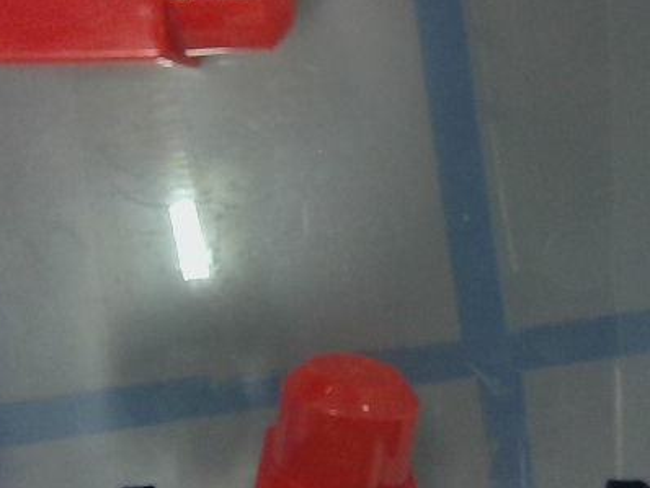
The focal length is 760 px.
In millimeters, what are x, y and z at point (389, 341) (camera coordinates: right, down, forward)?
(14, 22, 169)

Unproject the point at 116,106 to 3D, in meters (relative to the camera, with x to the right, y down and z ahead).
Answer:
(-0.044, -0.029, 0.160)

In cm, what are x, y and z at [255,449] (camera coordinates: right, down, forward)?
(-1.6, 4.7, 17.3)

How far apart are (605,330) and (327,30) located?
8.9 centimetres

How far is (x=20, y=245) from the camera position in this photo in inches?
6.49

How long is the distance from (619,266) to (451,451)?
0.056 m

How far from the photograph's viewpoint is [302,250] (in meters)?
0.165

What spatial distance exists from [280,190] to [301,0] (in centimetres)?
4.0

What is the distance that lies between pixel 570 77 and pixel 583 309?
1.98 inches

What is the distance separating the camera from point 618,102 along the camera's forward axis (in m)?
0.160

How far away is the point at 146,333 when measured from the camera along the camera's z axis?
0.168 m

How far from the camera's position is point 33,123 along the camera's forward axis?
0.527 ft

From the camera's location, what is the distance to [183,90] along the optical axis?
0.160 meters

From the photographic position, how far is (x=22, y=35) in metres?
0.119

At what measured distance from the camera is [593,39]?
158 millimetres

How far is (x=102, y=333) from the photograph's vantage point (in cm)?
16.8

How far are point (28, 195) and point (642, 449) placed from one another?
14.8 cm

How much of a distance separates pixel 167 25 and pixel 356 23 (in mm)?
49
